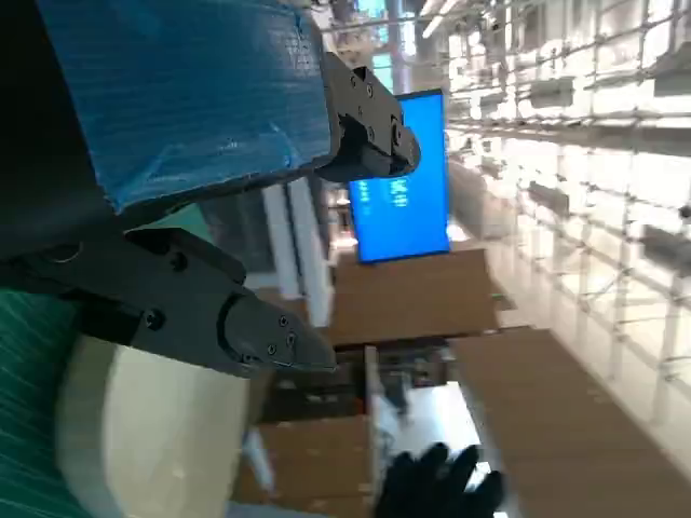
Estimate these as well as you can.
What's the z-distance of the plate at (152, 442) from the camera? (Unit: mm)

367 millimetres

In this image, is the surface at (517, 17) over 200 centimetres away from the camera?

yes

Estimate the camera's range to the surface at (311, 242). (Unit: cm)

158 centimetres

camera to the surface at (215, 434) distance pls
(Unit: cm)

44 centimetres

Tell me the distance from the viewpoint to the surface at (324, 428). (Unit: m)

2.67 metres

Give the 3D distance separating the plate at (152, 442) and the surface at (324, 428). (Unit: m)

2.47 metres

